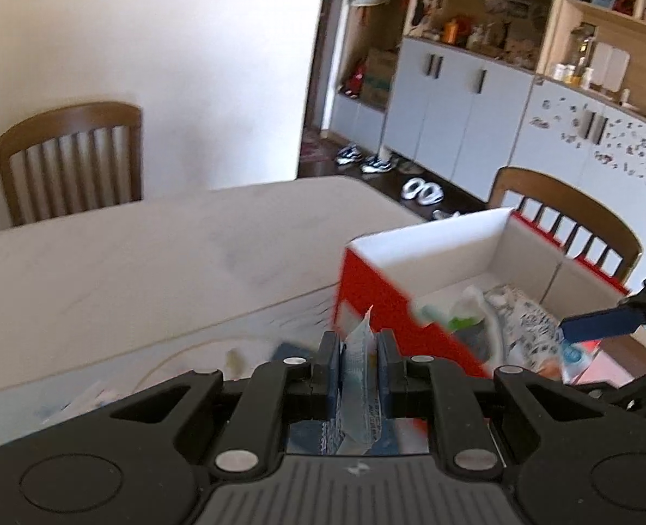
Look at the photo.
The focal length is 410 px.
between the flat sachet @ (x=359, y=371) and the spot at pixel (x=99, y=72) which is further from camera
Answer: spot at pixel (x=99, y=72)
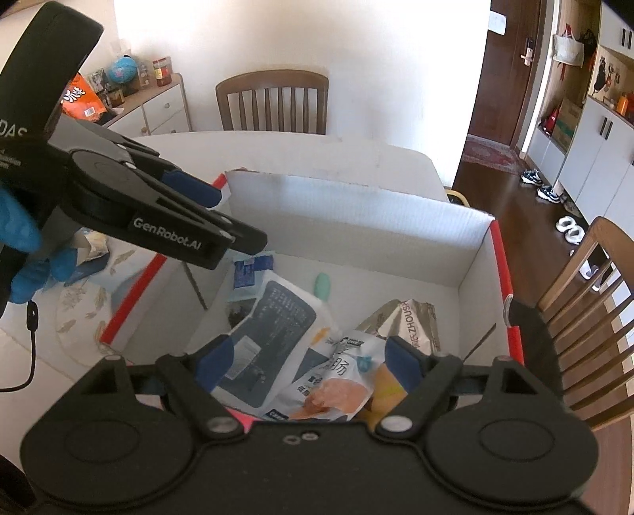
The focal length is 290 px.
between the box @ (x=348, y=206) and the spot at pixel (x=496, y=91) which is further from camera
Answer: spot at pixel (x=496, y=91)
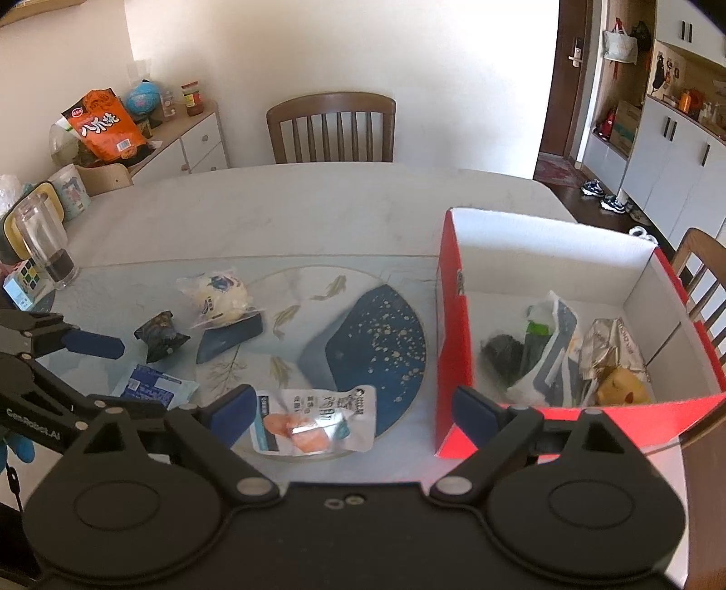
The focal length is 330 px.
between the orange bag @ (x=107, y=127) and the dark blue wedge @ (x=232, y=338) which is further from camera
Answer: orange bag
